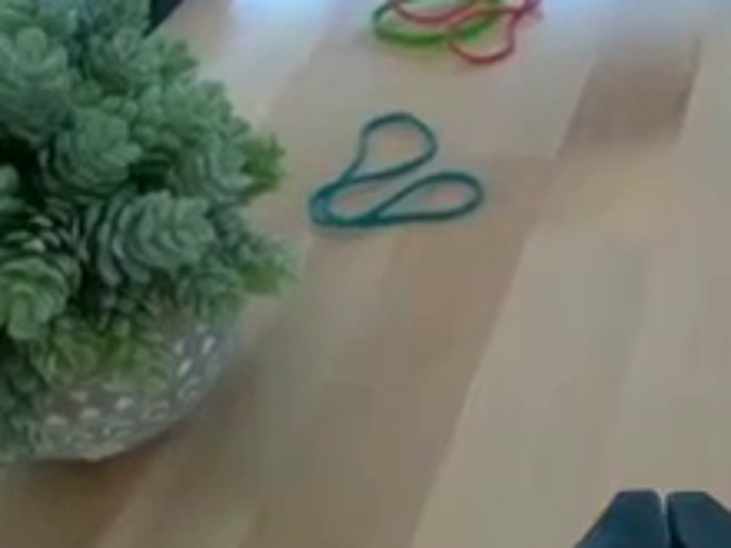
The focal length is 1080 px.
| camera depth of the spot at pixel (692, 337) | 34.5 cm |
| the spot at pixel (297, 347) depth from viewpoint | 37.9 cm |
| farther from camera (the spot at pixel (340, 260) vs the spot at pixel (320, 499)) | the spot at pixel (340, 260) |
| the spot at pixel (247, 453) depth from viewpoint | 34.5 cm |
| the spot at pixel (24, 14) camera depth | 29.4 cm |
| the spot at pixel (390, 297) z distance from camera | 39.1 cm |
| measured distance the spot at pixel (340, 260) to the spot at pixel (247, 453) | 9.6 cm |
